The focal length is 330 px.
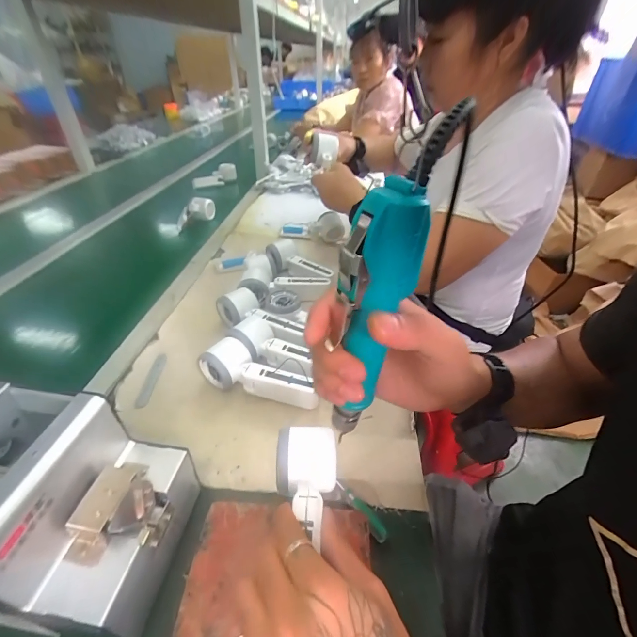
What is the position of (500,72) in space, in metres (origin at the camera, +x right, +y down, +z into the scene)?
(0.273, -0.369, 0.495)

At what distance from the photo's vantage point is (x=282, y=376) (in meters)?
0.421

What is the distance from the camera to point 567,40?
50.3 centimetres

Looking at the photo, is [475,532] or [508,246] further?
[508,246]

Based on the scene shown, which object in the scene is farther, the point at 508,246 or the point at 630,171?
the point at 630,171

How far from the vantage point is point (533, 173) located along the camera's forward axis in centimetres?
50.4

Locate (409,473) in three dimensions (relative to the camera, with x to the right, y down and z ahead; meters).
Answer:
(0.101, 0.173, 0.367)

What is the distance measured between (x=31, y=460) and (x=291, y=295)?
0.379m

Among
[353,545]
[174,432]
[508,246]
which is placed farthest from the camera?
[508,246]

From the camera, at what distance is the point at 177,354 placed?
495 millimetres

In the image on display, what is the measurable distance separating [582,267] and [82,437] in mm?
2032

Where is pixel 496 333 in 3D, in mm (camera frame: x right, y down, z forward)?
(366, 31, 680)

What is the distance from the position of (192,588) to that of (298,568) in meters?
0.112

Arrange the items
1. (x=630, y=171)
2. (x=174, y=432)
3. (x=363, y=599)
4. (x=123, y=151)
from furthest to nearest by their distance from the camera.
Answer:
(x=630, y=171) → (x=123, y=151) → (x=174, y=432) → (x=363, y=599)

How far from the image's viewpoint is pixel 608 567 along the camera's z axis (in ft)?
0.771

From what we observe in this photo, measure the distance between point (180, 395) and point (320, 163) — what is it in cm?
53.0

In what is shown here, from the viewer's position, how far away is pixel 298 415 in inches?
16.61

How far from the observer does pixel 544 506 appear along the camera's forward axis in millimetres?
395

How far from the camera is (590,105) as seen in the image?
1650 mm

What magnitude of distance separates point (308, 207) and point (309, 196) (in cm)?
5.4

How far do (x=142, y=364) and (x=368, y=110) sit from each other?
1446 millimetres

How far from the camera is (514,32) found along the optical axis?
46.1 cm

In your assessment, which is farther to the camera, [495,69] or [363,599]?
[495,69]
